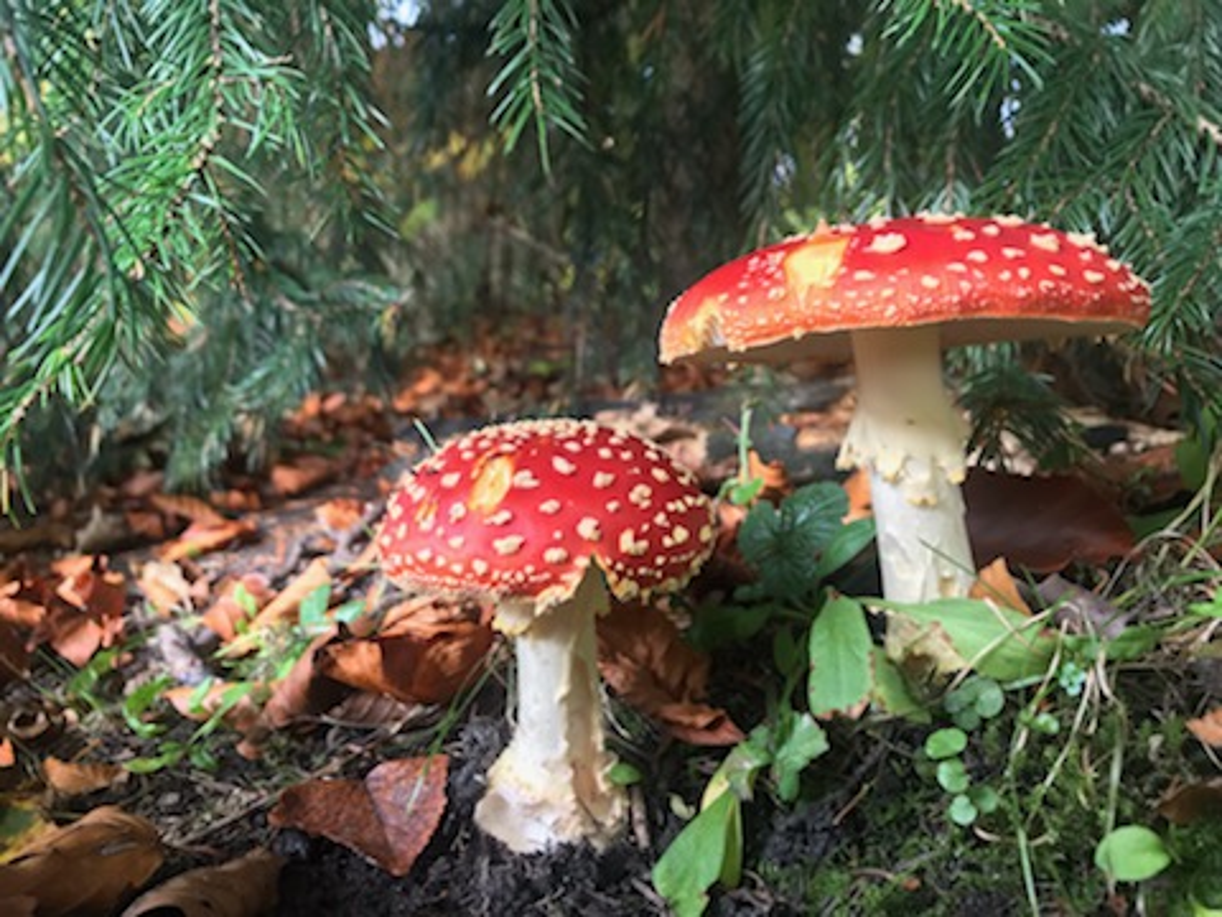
The estimated depth of the white-spotted mushroom cap @ (907, 291) from the camera is 37.7 cm.
The distance between the lens and the green leaf @ (983, 635) is 40.4 cm.
The distance between the camera and pixel (459, 676) comes out to 47.5 cm.
